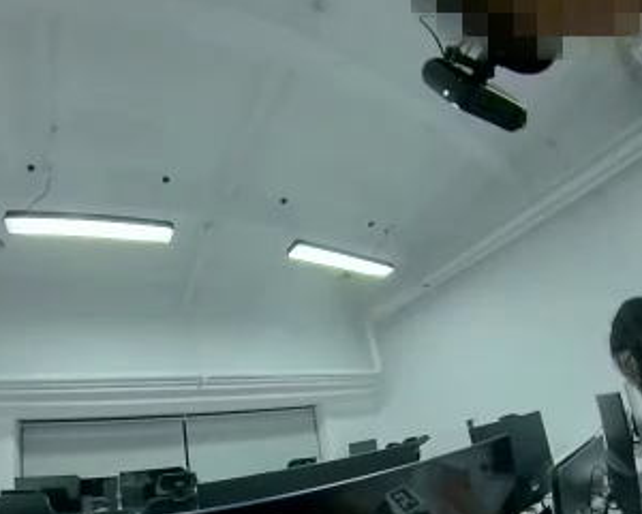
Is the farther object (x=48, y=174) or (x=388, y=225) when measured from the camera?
(x=388, y=225)

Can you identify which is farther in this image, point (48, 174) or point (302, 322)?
point (302, 322)

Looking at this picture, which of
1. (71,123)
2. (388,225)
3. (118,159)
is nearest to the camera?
(71,123)

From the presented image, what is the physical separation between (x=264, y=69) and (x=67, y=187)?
5.853 feet

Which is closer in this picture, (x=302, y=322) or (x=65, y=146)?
(x=65, y=146)

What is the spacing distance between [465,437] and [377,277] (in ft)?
7.86

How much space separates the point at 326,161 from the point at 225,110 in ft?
3.22

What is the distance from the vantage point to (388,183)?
11.143ft

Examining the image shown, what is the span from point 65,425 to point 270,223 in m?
3.10

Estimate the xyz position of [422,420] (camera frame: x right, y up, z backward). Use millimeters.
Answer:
(1392, -2018, -3779)

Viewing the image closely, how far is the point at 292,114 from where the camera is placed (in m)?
2.59

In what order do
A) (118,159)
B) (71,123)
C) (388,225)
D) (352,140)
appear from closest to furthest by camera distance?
1. (71,123)
2. (118,159)
3. (352,140)
4. (388,225)

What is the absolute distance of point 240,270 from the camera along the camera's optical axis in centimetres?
375.6

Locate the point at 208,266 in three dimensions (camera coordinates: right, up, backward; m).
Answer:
(-1.242, -0.068, -3.533)

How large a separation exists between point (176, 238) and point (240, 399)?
1935 mm

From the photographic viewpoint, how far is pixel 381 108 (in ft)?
8.96

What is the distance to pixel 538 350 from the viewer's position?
3044mm

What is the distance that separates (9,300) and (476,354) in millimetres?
5258

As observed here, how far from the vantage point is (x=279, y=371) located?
343.3 centimetres

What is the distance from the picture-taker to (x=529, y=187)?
3393mm

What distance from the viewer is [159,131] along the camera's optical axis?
7.605 feet

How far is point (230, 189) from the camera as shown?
2.93 metres

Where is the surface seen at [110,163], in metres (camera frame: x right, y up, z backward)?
(-1.602, 0.840, -2.332)
